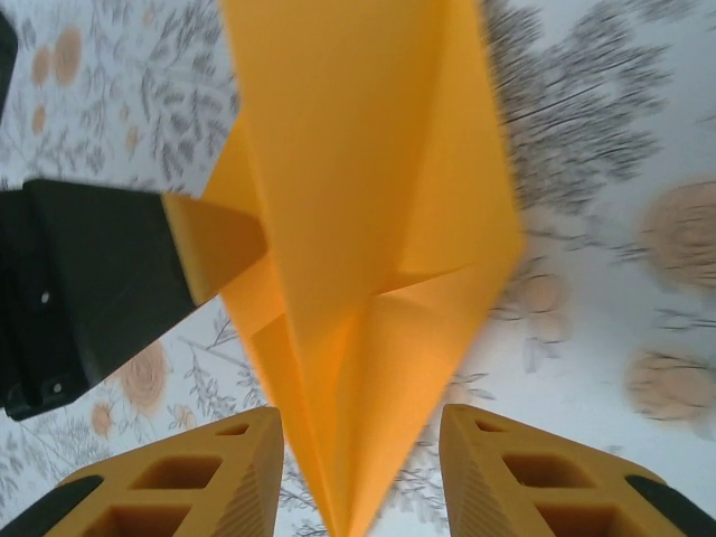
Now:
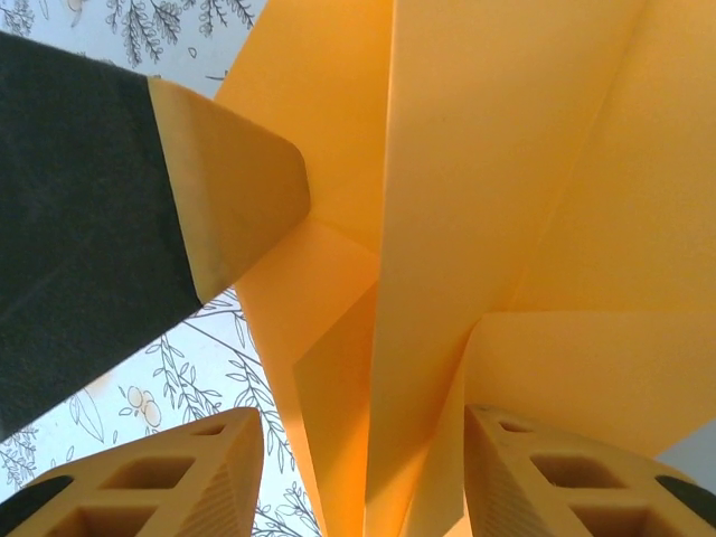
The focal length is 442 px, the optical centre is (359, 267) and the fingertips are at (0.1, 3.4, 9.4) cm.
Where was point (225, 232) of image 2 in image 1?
[207, 269]
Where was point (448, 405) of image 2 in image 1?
[366, 377]
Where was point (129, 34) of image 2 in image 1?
[164, 161]
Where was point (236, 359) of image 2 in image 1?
[242, 370]
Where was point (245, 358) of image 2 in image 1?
[248, 368]
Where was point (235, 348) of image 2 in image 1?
[241, 362]
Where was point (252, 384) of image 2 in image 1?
[253, 386]
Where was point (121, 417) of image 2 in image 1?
[170, 430]
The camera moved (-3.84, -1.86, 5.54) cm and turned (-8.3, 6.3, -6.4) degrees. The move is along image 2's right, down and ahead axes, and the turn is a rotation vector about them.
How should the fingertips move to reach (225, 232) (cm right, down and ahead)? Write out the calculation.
Match in image 1: (207, 269)
Lens distortion: small
Without the rotation = (207, 269) rotated by (8.3, -6.3, 6.4) degrees = (152, 182)
Disparity in x = 152 − 225 = -73 px
Pixels from centre = 152 − 359 = -207 px
Depth = (focal length × move right − pixels from centre × move ahead) ÷ disparity = (442 × (-3.84) − (-207) × 5.54) ÷ (-73) = (-1697.28 − (-1146.78)) ÷ (-73) = -550.5 ÷ (-73) = 7.5 cm
Right of the camera = (x − centre x) × depth ÷ focal length = (225 − 359) × 7.5 ÷ 442 = -2.3 cm
Down from the camera = (y − centre y) × depth ÷ focal length = (232 − 267) × 7.5 ÷ 442 = -0.6 cm
From the fingertips = (right, down, depth) − fingertips = (-2.3, -0.6, 7.5) − (0.1, 3.4, 9.4) = (-2.4, -4.0, -1.9) cm
Would the fingertips close on that exact spot? no
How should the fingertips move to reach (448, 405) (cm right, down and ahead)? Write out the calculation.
Match in image 1: (366, 377)
Lens distortion: small
Without the rotation = (366, 377) rotated by (8.3, -6.3, 6.4) degrees = (309, 309)
Disparity in x = 309 − 448 = -139 px
Pixels from centre = 309 − 359 = -50 px
Depth = (focal length × move right − pixels from centre × move ahead) ÷ disparity = (442 × (-3.84) − (-50) × 5.54) ÷ (-139) = (-1697.28 − (-277)) ÷ (-139) = -1420.28 ÷ (-139) = 10.2 cm
Right of the camera = (x − centre x) × depth ÷ focal length = (448 − 359) × 10.2 ÷ 442 = 2.1 cm
Down from the camera = (y − centre y) × depth ÷ focal length = (405 − 267) × 10.2 ÷ 442 = 3.2 cm
From the fingertips = (right, down, depth) − fingertips = (2.1, 3.2, 10.2) − (0.1, 3.4, 9.4) = (2.0, -0.2, 0.8) cm
Would the fingertips close on that exact spot? maybe
